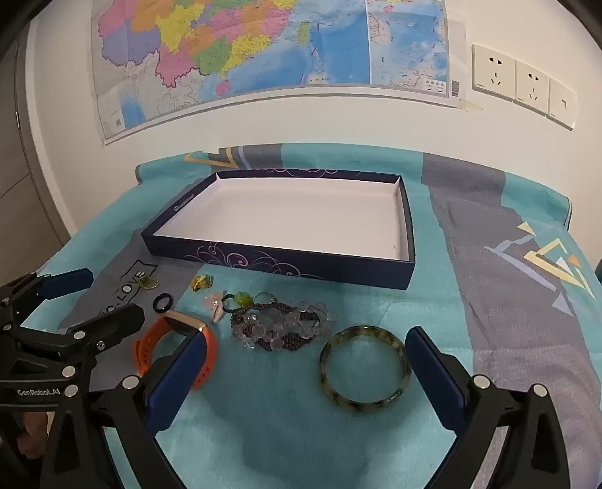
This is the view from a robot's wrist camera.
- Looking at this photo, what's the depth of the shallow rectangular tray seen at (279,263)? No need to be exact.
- 21 centimeters
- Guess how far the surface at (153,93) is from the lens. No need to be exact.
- 42 centimeters
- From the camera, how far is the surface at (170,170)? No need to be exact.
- 51 centimeters
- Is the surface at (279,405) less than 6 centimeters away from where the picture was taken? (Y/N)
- N
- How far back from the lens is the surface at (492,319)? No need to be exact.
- 15 centimeters
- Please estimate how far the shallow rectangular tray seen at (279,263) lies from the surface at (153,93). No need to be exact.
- 55 centimeters
